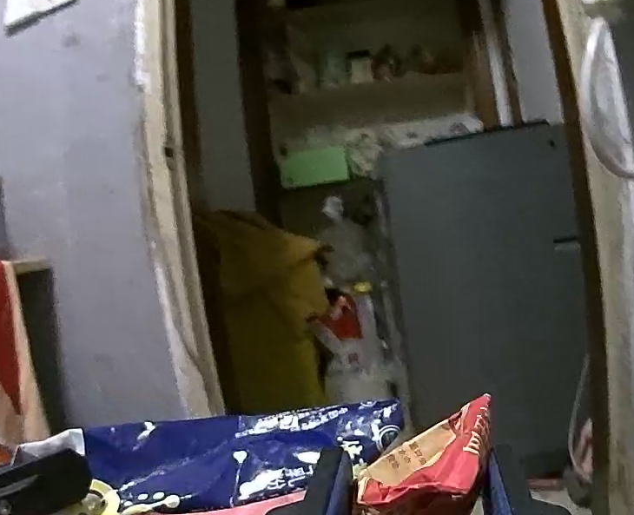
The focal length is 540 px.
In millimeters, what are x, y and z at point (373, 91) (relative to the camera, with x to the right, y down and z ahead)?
(208, -664, 2053)

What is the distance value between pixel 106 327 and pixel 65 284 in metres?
0.11

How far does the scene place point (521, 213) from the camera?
1120 mm

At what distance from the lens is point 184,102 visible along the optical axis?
90.9 cm

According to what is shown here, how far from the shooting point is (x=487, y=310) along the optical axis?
1127 mm

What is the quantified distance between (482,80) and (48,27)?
1569mm

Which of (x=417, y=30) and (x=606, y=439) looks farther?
(x=417, y=30)

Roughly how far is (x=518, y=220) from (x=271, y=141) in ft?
3.86

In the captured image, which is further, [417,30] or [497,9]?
[417,30]

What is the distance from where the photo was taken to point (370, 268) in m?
1.79

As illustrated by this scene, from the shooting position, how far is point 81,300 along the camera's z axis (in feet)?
2.81

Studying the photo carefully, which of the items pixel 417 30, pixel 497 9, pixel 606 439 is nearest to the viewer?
pixel 606 439

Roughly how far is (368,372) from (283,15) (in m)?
1.47

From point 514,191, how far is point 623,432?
576 millimetres

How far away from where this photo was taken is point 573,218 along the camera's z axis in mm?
1113

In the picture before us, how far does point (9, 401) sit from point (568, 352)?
1.12 meters

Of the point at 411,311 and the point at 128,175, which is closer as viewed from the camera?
the point at 128,175

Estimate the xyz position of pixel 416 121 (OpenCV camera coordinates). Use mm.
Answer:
(379, -546, 2050)

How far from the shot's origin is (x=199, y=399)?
0.85 metres

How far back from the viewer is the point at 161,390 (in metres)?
0.85

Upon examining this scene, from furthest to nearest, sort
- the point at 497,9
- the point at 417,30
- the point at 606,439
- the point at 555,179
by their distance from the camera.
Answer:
the point at 417,30 → the point at 497,9 → the point at 555,179 → the point at 606,439

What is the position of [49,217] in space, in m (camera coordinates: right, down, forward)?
(-0.473, -0.081, 0.857)

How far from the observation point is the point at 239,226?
183.5 cm
